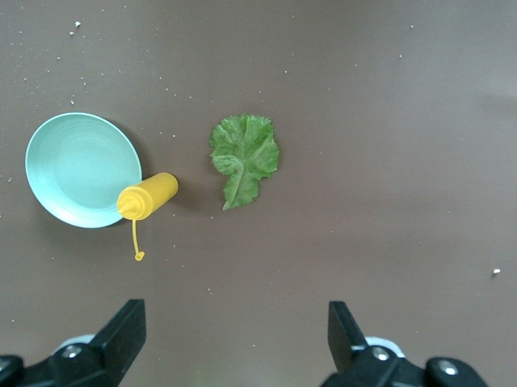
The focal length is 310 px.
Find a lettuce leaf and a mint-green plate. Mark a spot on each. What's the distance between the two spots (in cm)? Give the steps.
Lettuce leaf: pixel (245, 155), depth ≈ 53.1 cm
Mint-green plate: pixel (81, 160), depth ≈ 54.2 cm
Gap in the image plane ≈ 28.6 cm
Depth gap = 54.2 − 53.1 = 1.1 cm
Distance = √(gap in the image plane² + depth gap²) = √(28.6² + 1.1²) = 28.6 cm
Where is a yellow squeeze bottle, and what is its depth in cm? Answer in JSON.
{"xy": [139, 201], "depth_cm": 40.5}
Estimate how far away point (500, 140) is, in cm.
52.6
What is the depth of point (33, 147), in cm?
51.9
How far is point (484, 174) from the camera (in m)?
0.539
